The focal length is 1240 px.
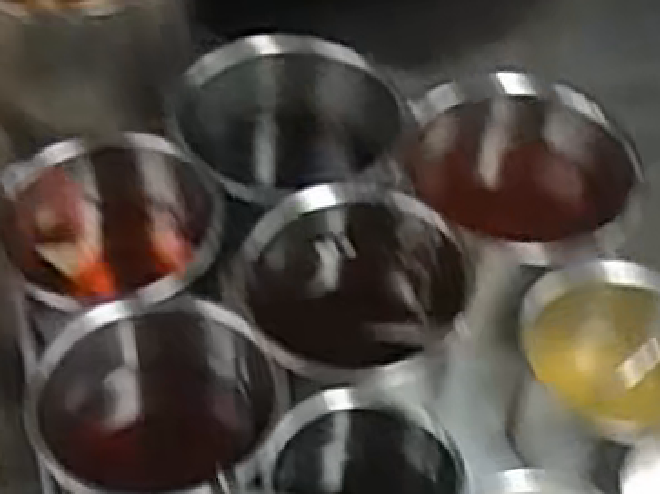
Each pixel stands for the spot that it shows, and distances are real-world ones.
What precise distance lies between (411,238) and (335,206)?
59 mm

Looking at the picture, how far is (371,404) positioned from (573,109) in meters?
0.286

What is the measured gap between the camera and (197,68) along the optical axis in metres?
0.937

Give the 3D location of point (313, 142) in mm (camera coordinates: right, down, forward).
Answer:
(-14, -85, 1031)

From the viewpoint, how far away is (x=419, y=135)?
3.103 feet

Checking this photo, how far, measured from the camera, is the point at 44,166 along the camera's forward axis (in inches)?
35.08

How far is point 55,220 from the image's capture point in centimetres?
89.6

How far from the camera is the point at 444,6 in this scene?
48.59 inches

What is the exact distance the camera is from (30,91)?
1.001 m

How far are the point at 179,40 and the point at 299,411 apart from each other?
0.323m

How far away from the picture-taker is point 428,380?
0.785 metres

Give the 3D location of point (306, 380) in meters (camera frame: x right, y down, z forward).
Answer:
(-0.015, 0.085, 0.779)

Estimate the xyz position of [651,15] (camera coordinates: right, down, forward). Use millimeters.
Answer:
(339, -242, 1328)

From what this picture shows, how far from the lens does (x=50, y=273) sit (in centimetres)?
89.0

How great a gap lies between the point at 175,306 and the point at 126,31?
244 millimetres

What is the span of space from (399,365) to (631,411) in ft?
0.539

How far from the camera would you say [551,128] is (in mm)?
945
